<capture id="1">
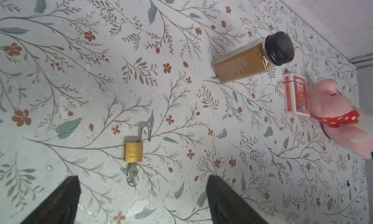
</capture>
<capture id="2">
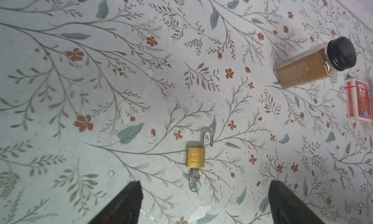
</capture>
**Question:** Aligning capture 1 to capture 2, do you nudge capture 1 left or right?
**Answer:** Right

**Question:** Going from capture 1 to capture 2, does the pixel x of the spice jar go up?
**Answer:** Yes

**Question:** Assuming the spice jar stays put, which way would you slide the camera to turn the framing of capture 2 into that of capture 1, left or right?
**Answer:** Right

